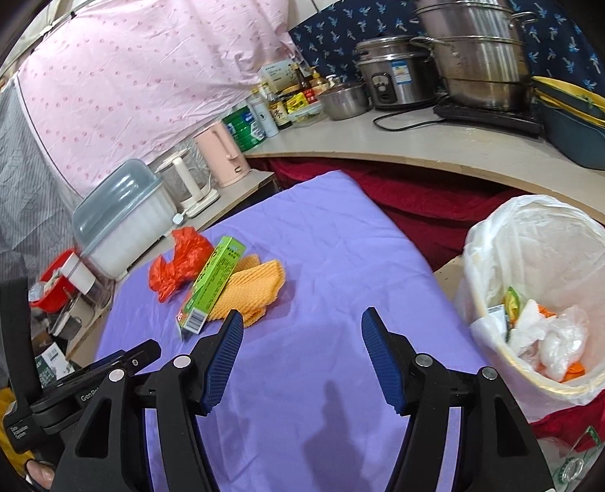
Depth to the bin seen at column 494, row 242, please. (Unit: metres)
0.204 m
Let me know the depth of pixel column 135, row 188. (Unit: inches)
26.2 in
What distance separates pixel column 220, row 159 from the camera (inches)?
32.0 in
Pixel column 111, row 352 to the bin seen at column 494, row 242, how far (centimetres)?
66.9 cm
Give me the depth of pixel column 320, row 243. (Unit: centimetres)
36.0 cm
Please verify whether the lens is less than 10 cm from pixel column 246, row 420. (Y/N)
N
